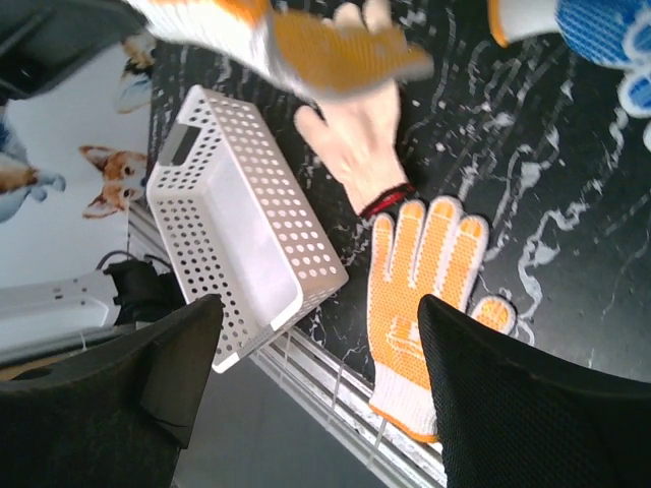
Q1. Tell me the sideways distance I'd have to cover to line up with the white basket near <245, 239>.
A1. 11.2 centimeters left

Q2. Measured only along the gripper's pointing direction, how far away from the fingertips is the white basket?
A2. About 29.4 centimeters

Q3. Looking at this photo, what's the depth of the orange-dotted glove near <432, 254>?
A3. About 36.1 centimeters

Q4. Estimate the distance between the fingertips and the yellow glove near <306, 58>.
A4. About 10.3 centimeters

